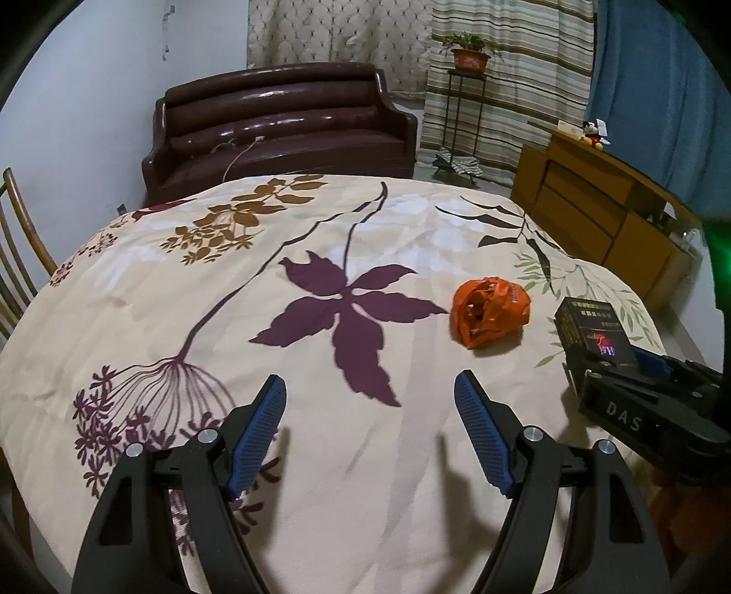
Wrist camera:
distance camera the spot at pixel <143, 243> 0.250m
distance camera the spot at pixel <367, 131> 1.845m
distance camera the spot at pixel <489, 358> 0.164m
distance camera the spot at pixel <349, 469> 0.116m
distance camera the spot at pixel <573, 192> 1.215m
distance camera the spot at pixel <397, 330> 0.175m
